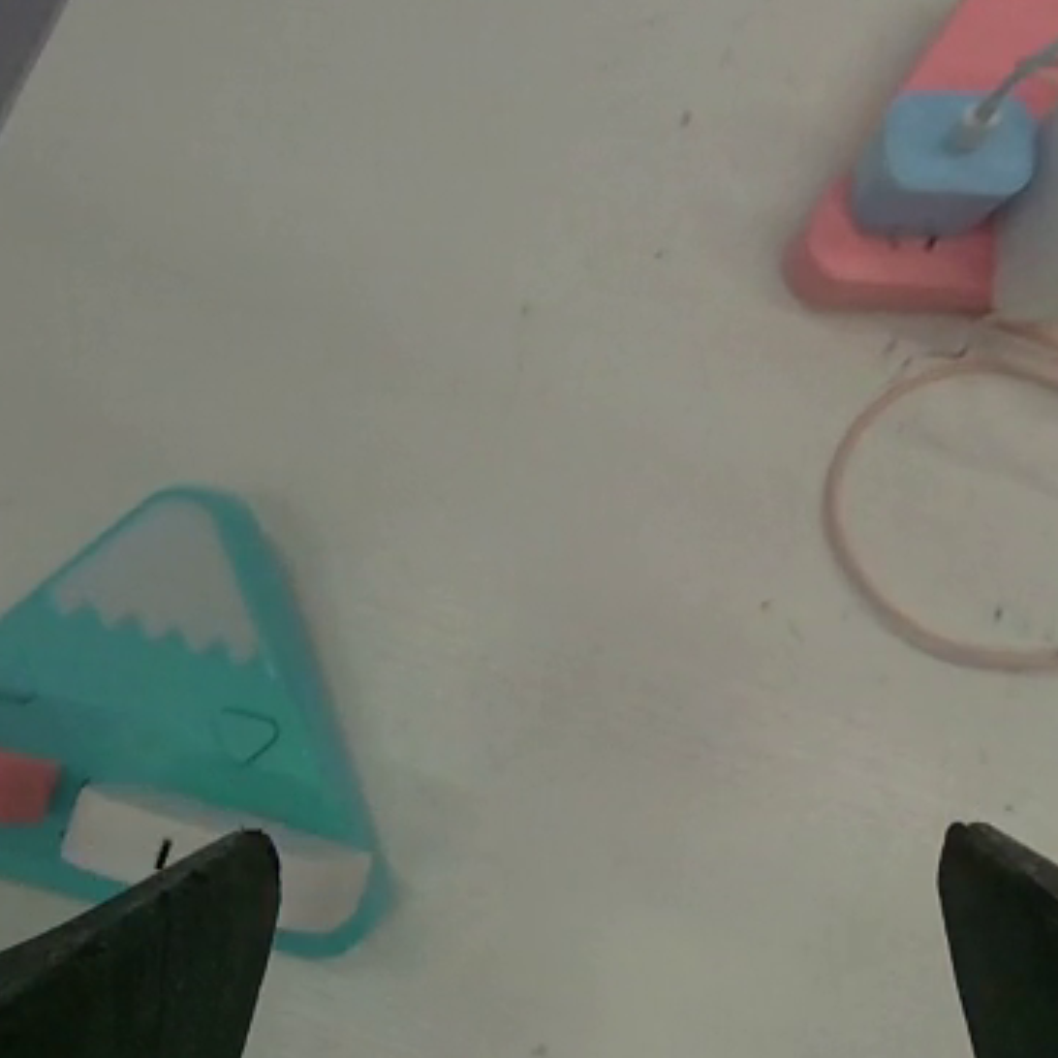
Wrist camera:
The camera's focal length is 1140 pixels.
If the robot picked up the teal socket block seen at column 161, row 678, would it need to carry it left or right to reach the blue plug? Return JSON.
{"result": "right"}
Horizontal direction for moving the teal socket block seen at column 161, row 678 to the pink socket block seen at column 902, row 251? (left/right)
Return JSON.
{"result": "right"}
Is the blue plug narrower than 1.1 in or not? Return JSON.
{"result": false}
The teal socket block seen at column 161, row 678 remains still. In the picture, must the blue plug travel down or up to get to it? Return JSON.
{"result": "down"}
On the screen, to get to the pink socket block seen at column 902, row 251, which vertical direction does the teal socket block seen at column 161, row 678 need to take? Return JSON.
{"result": "up"}
